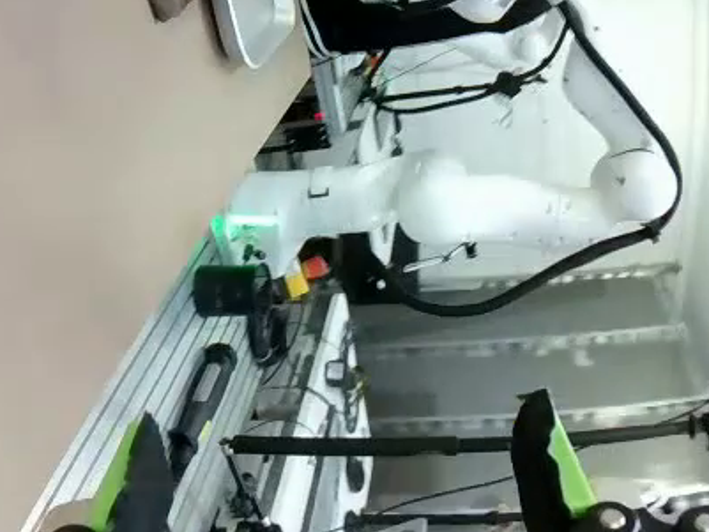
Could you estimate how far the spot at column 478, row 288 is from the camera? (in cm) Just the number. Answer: 424.6
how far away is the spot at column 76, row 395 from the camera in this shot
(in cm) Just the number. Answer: 40.5
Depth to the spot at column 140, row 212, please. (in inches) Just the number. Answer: 19.8
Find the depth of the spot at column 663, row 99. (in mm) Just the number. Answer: 3525
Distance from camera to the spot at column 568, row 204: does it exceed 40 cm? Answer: yep
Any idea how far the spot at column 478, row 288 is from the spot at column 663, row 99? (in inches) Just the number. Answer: 67.7
